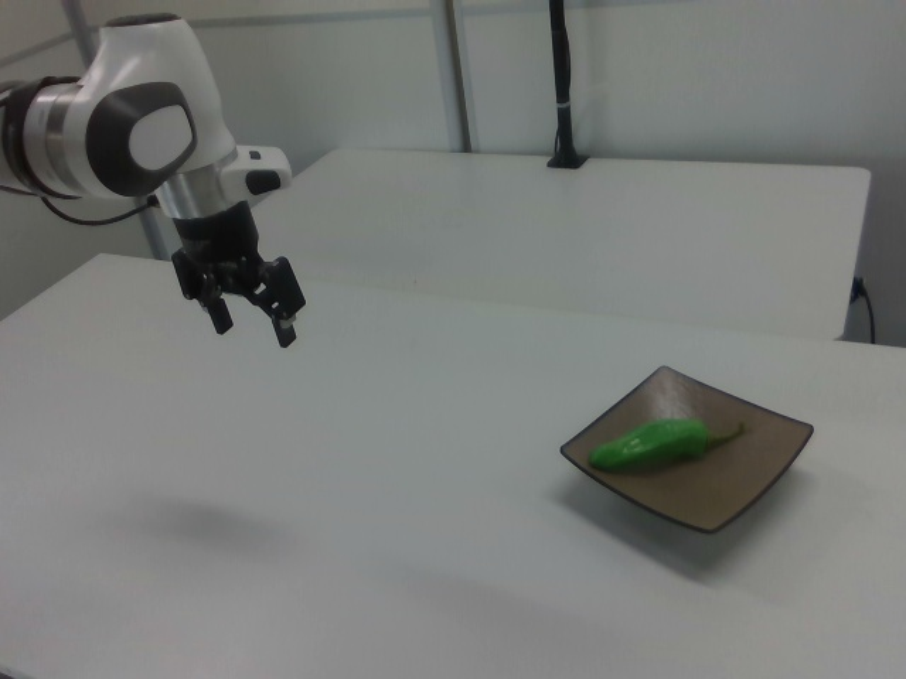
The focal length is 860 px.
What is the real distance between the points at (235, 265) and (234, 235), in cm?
4.0
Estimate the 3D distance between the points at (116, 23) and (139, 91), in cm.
7.4
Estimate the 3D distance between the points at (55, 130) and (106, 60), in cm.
7.6
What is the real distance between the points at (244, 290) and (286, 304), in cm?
4.9
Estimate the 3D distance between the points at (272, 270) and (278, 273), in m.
0.008
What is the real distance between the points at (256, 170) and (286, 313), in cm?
14.9
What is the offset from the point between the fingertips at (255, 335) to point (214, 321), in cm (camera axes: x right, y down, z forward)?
-4.7, -1.6, 0.4
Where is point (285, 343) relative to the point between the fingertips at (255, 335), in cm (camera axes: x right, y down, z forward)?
3.9, 0.8, -3.1
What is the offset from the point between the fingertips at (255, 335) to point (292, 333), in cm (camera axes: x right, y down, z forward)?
4.7, -0.3, -3.1
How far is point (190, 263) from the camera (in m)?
0.928
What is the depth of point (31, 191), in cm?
76.2
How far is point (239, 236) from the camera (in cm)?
85.8
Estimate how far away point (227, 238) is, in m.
0.849
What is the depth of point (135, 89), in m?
0.714
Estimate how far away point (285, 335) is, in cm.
91.9
